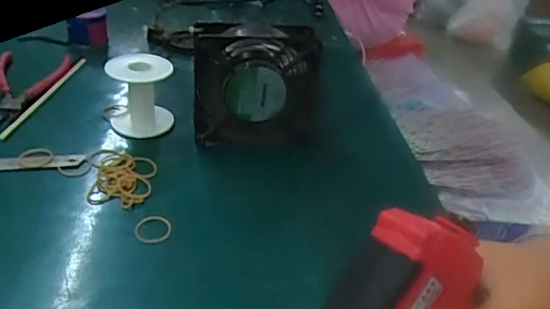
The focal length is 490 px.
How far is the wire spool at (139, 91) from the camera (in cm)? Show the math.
Endpoints: (138, 53), (138, 138)
Physical size ≈ 8.9 cm
Apparent size = 138 - 53 = 85 px
Depth = focal length × physical size / apparent size = 490 × 8.9 / 85 = 51.3 cm
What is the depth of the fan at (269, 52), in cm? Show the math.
Endpoints: (194, 84), (319, 84)
Physical size ≈ 12.8 cm
Apparent size = 319 - 194 = 125 px
Depth = focal length × physical size / apparent size = 490 × 12.8 / 125 = 50.2 cm
